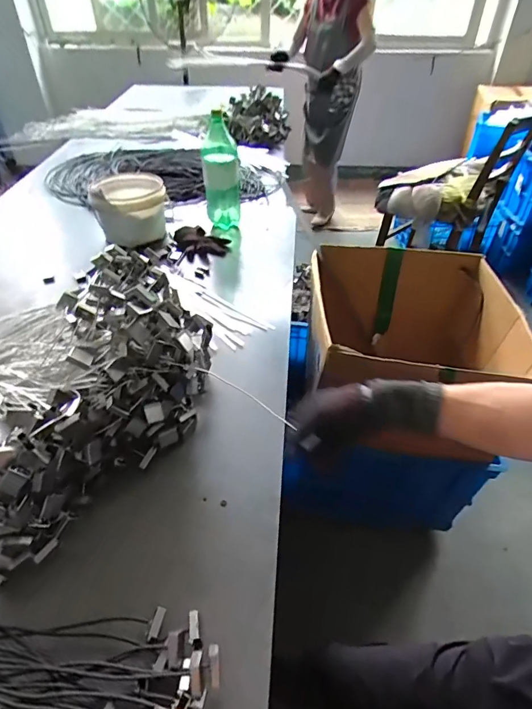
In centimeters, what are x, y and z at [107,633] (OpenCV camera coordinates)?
(-19.0, 33.5, 51.3)

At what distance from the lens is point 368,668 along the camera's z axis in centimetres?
64.4

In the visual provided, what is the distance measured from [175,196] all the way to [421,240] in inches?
57.39

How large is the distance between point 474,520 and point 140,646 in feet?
4.203

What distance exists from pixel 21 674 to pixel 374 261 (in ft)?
3.805

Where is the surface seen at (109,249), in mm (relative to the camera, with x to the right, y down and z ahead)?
(-312, -210, 854)

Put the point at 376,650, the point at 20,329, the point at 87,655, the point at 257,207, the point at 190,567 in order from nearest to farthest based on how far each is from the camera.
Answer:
the point at 87,655 → the point at 190,567 → the point at 376,650 → the point at 20,329 → the point at 257,207

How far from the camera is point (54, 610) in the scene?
1.769 feet

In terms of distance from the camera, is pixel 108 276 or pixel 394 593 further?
pixel 394 593

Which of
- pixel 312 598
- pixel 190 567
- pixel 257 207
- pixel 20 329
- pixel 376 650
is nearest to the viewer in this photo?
pixel 190 567

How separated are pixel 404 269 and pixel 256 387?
66.4 cm

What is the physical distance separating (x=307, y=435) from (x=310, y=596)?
92.4 centimetres

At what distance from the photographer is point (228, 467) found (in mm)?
703

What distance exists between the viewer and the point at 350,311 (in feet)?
4.755

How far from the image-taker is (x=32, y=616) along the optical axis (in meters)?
0.532

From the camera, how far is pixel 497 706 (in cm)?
48.9

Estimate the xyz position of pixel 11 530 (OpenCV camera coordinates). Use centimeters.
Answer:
(-32.6, 22.5, 54.6)

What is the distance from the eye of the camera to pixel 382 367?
0.888 meters

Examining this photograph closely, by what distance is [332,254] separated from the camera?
1276 mm

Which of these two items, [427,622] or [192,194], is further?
[192,194]

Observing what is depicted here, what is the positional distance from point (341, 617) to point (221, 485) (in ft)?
2.872

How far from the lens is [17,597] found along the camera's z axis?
54.6cm
